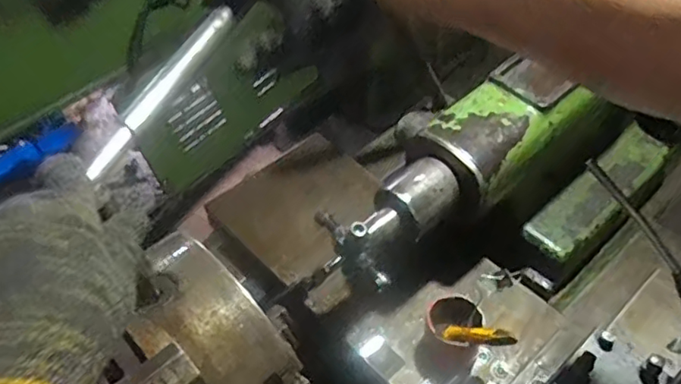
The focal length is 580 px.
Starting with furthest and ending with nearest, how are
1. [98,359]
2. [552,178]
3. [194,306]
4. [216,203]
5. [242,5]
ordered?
[242,5] → [216,203] → [552,178] → [194,306] → [98,359]

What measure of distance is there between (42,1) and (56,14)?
39 millimetres

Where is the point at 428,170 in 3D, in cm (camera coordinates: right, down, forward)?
(9.3, -2.3, 61.1)

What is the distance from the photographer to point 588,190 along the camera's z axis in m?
0.668

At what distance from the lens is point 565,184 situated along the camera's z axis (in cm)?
68.9

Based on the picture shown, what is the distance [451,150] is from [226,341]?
0.309 meters

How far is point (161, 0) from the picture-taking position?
4.441 feet

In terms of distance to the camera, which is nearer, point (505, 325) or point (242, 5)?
point (505, 325)

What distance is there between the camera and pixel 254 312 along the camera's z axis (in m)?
0.428

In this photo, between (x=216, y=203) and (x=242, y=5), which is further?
(x=242, y=5)

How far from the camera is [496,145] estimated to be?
64.4 centimetres

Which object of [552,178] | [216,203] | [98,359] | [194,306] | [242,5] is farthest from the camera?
[242,5]

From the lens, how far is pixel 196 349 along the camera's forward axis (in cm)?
41.0

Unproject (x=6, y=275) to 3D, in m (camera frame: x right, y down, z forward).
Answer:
(-0.155, 0.038, 0.268)

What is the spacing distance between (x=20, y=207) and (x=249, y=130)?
95.5cm

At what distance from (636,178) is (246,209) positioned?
0.510 m

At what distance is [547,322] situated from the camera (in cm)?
65.0

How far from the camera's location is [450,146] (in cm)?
60.2

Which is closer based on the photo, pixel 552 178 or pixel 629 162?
pixel 629 162

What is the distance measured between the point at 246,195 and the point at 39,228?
562 mm

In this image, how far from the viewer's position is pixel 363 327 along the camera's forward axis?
0.658 meters

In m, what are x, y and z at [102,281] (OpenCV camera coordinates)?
(-0.120, 0.045, 0.293)

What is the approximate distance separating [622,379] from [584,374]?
1.55 inches
